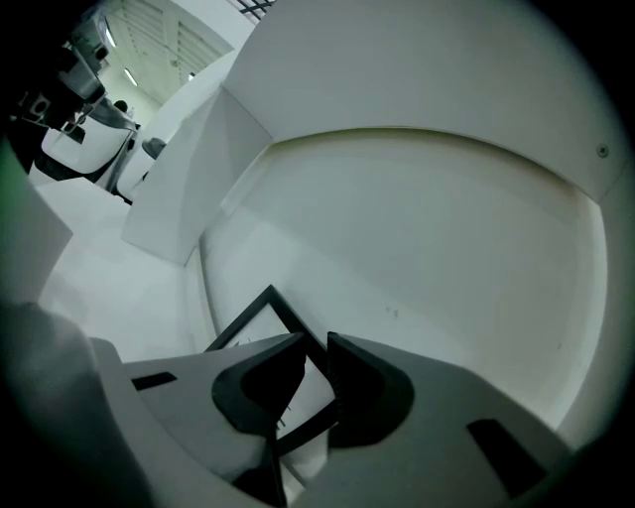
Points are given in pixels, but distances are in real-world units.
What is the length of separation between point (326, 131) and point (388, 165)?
5.48 inches

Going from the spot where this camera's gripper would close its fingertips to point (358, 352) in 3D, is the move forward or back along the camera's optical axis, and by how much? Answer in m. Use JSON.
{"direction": "back", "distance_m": 0.033}

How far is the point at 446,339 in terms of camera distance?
8.1cm

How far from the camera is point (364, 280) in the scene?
0.13m

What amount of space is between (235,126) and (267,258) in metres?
0.37

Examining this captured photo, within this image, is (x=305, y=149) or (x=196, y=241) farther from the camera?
(x=196, y=241)

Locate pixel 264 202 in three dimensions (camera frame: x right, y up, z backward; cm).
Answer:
(-11.7, 11.7, -30.2)

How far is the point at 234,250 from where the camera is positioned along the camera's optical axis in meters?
0.30

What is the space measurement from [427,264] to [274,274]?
179 mm

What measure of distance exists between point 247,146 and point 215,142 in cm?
8.6

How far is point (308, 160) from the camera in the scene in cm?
27.3

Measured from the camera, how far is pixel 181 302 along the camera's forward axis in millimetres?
321

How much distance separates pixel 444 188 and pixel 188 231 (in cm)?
55.3

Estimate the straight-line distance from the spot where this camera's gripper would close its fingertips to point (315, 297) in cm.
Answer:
5.0

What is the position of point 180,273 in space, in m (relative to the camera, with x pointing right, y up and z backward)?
(-0.446, -0.051, -0.381)

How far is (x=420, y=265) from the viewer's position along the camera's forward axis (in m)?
0.11

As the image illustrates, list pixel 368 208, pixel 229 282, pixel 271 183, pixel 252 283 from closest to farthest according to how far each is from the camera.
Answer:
pixel 368 208, pixel 252 283, pixel 229 282, pixel 271 183

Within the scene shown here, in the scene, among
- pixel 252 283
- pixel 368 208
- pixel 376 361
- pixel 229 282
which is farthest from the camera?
pixel 229 282

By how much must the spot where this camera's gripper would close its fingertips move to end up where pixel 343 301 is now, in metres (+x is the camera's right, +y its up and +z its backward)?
(0.030, 0.012, -0.030)

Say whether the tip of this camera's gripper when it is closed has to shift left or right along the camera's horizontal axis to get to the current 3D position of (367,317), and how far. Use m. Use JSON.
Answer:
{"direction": "right", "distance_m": 0.049}

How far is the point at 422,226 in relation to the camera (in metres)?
0.12

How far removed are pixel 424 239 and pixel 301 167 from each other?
0.27m

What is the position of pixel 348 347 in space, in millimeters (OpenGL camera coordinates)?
(18, -54, -81)

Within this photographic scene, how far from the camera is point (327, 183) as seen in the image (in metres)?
0.21

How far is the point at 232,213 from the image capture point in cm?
39.9

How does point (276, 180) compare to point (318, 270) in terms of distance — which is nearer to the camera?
point (318, 270)

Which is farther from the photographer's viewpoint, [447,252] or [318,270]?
[318,270]
